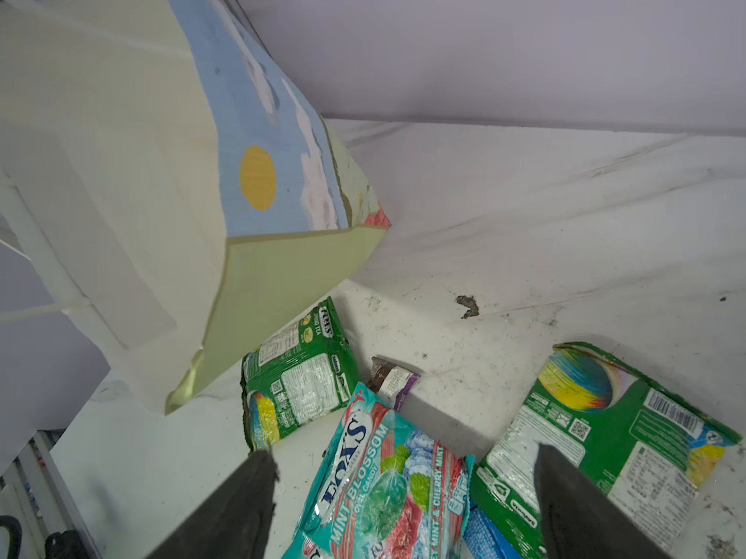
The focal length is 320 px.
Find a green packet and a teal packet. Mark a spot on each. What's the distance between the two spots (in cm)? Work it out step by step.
Green packet: at (301, 376), depth ≈ 36.9 cm
Teal packet: at (387, 502), depth ≈ 26.9 cm
Difference across the image ≈ 12.4 cm
Depth difference = 36.9 - 26.9 = 10.0 cm
Total distance = sqrt(difference across the image^2 + depth difference^2) = sqrt(12.4^2 + 10.0^2) = 15.9 cm
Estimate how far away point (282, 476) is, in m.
0.36
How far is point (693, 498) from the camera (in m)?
0.22
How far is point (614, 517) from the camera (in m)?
0.07
